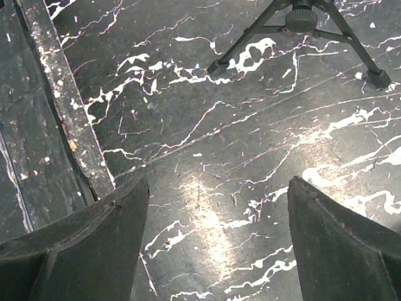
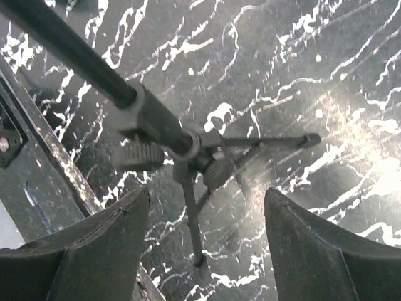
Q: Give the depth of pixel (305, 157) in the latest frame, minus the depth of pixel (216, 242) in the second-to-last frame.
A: -0.066 meters
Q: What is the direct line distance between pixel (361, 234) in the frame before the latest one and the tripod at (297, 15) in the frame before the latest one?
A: 0.193 meters
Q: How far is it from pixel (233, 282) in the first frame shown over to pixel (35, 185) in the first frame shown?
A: 0.227 meters
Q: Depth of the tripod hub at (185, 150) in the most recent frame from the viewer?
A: 0.168 meters
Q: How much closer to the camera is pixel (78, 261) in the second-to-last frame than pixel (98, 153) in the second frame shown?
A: 0.274 meters
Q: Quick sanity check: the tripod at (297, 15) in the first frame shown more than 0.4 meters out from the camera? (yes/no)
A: no
